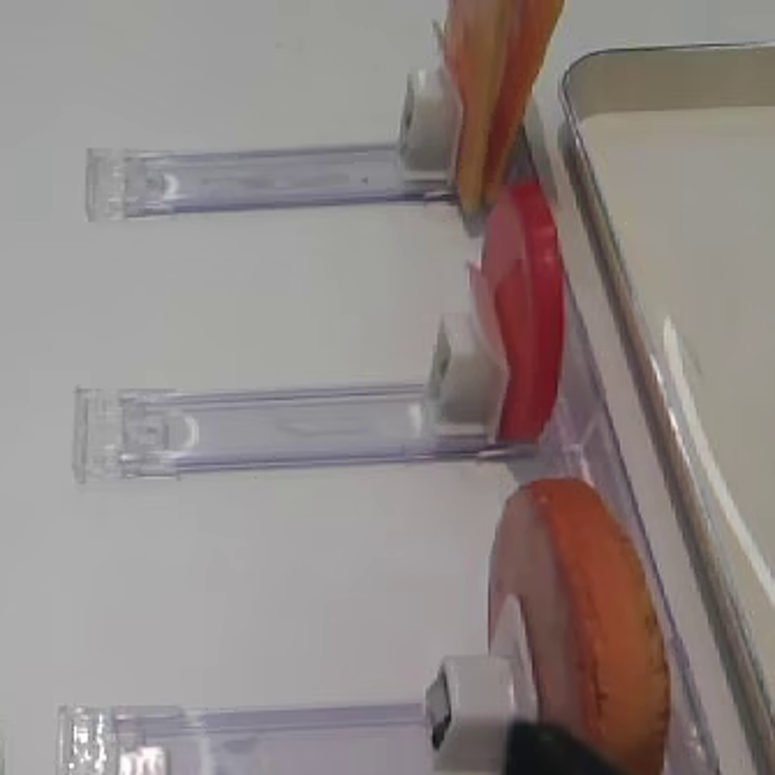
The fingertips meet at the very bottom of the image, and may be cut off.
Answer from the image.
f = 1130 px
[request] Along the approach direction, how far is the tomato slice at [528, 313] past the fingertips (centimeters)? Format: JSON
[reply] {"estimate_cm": 23.9}
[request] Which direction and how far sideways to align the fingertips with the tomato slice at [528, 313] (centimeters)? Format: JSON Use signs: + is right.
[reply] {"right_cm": 8.9}
